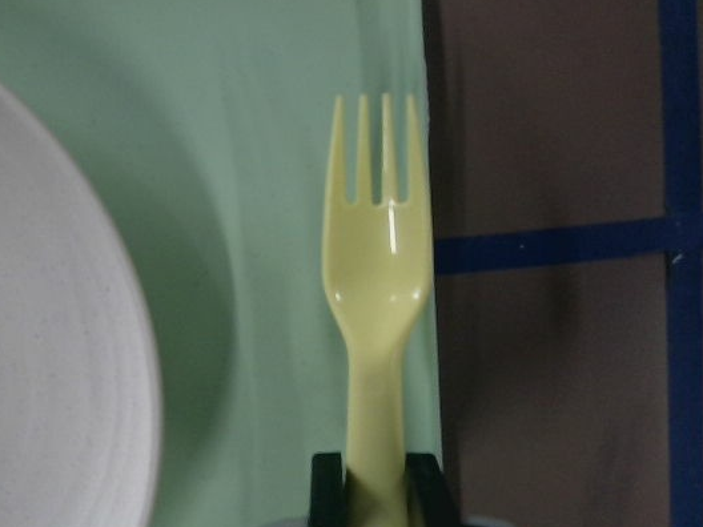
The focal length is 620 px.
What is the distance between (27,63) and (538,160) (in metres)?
0.142

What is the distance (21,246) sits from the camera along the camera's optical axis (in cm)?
16.5

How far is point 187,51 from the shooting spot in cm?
16.6

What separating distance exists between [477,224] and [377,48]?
55mm

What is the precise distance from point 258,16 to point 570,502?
0.163 m

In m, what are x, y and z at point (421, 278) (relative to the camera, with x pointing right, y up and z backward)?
(0.017, -0.004, -0.152)

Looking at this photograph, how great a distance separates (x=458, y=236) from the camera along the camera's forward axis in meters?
0.174

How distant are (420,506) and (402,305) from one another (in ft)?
0.153

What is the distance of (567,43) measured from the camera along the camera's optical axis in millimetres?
170

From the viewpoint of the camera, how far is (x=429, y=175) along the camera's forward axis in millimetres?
172

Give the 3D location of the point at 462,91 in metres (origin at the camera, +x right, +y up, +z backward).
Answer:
(0.030, 0.047, -0.170)

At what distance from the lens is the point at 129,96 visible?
0.166 metres

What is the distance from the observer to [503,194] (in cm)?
17.3

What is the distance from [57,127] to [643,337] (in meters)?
0.174

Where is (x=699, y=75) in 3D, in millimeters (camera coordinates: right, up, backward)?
(94, 51, -171)

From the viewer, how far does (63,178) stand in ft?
0.522

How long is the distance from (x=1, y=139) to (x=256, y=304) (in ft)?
0.262

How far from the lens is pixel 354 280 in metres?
0.155
